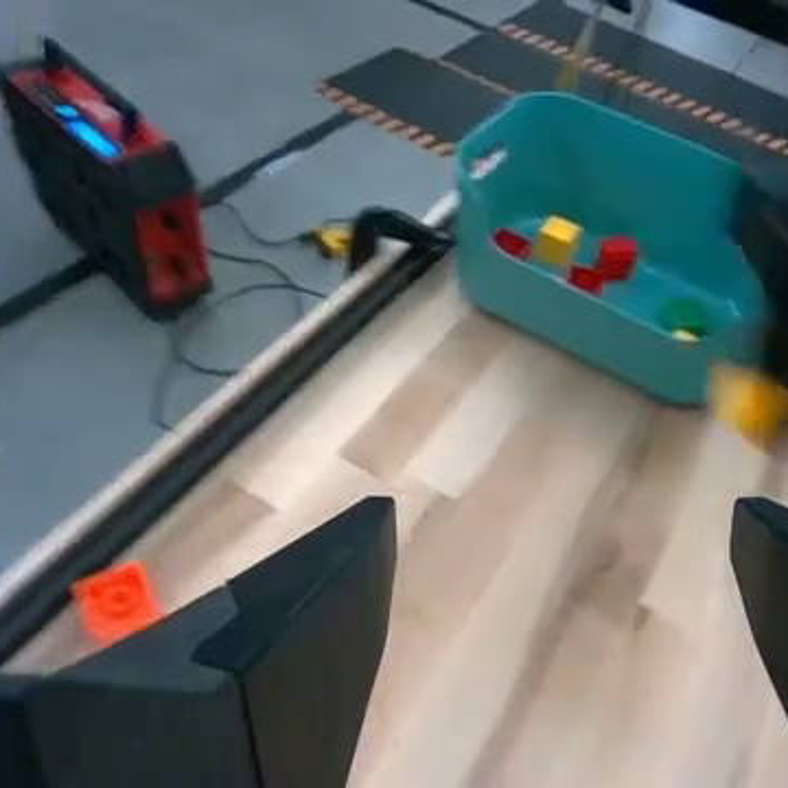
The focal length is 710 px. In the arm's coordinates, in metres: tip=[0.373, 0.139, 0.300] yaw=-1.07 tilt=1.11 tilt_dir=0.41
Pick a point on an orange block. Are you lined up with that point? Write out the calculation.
Orange block: pixel (119, 609)
Spot straight below the gripper: below the image
Error right in the image ≈ -0.164 m
Error up in the image ≈ 0.111 m
Image right, in the arm's axes = (cos(yaw), sin(yaw)) = (cos(-1.07), sin(-1.07)) = (0.480, -0.877)
Image up, in the arm's axes = (-sin(yaw), cos(yaw)) = (0.877, 0.480)
Move = error right · image right + error up · image up = -0.164 · (0.480, -0.877) + 0.111 · (0.877, 0.480) = (0.019, 0.197) m
Goal = tip + move = (0.373, 0.139) + (0.019, 0.197) = (0.392, 0.336) m
Length of the move = √(0.019² + 0.197²) = 0.198 m
Lined up (within 0.02 m)? 0.198 ≥ 0.02, so no
